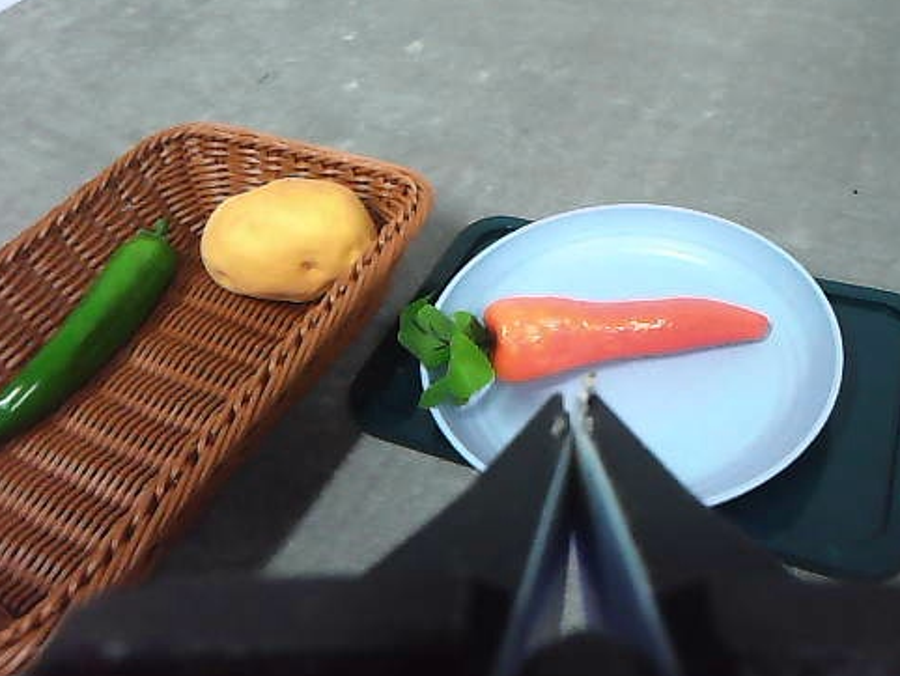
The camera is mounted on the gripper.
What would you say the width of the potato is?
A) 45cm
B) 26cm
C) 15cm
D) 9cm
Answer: D) 9cm
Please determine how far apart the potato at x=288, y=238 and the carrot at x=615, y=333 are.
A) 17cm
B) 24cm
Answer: A) 17cm
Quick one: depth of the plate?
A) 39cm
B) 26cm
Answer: A) 39cm
